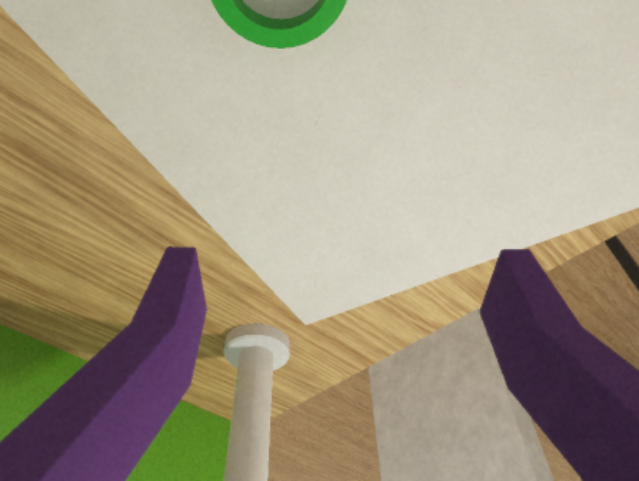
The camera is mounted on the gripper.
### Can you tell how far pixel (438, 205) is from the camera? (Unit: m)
Roughly 0.505 metres from the viewpoint.

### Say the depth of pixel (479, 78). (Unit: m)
Looks like 0.405 metres.

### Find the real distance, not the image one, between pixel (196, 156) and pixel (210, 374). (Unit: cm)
Roughly 39.4 centimetres in a straight line.

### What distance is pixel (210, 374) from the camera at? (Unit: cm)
72.7 centimetres, roughly.

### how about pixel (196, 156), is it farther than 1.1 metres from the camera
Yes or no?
No

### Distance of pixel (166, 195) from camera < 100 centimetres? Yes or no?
Yes

